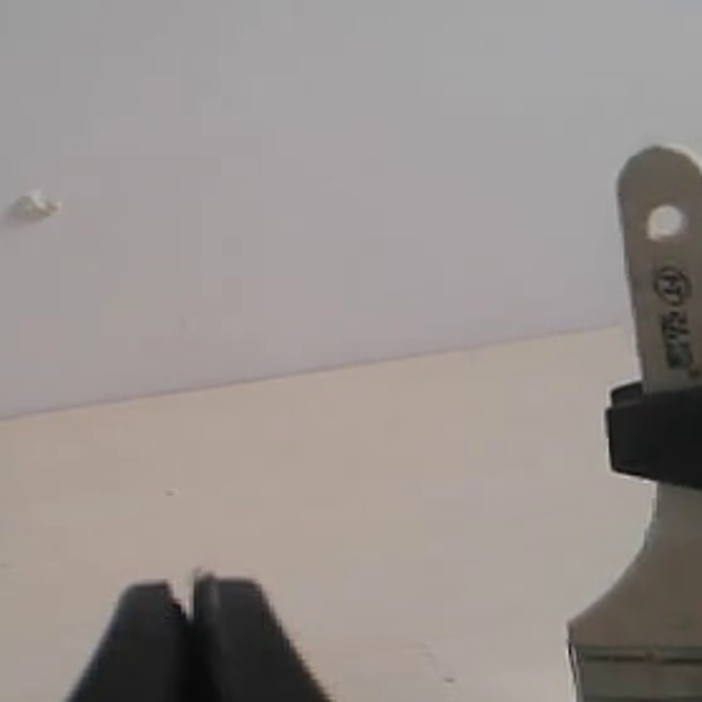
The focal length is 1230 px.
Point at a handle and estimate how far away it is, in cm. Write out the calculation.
Position in the image: (680, 298)
Edges: (657, 146), (685, 386)
Apparent span = √((685 - 657)² + (386 - 146)²) = 242 px
Physical span ≈ 7.0 cm
Distance from the camera = focal length · physical span / apparent span = 1230 · 7.0 / 242 = 35.6 cm
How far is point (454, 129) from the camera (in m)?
0.742
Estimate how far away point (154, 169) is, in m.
0.698
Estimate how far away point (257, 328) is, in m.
0.757
